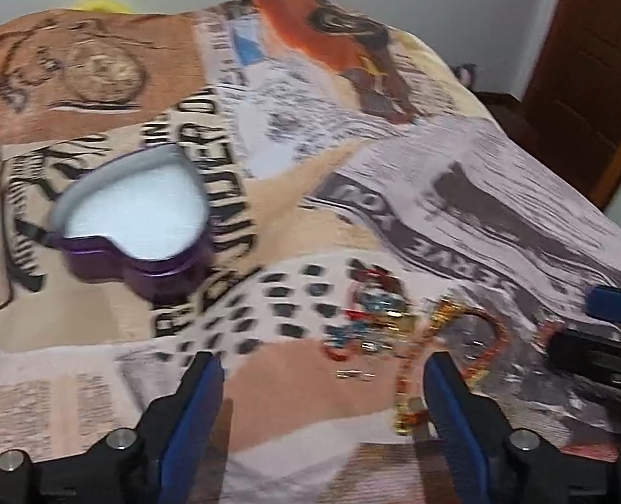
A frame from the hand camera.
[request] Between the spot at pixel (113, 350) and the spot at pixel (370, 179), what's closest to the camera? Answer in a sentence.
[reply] Between the spot at pixel (113, 350) and the spot at pixel (370, 179), the one closer to the camera is the spot at pixel (113, 350).
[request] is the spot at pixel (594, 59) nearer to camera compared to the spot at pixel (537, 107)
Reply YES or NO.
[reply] YES.
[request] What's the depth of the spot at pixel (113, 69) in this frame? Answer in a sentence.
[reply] The spot at pixel (113, 69) appears at a camera distance of 47.0 cm.
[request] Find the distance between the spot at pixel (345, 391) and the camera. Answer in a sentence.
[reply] The distance between the lens and the spot at pixel (345, 391) is 14.0 cm.
